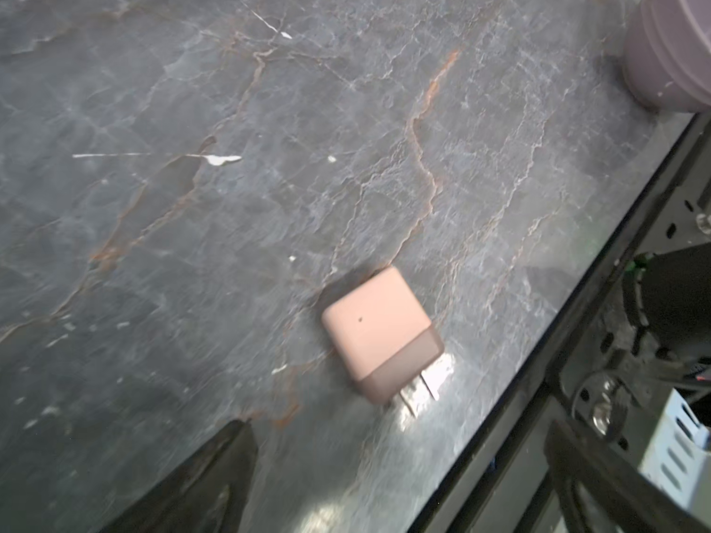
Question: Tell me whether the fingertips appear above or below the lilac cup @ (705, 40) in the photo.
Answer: In the photo, the fingertips are below the lilac cup @ (705, 40).

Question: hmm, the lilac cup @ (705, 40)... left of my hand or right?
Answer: Right, no doubt.

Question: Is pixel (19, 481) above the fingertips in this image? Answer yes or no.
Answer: No.

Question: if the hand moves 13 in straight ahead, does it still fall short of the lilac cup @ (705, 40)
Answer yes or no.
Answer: No

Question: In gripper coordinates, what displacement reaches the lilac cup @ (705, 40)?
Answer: It's 8.1 in right, 4.4 in up and 7.5 in forward.

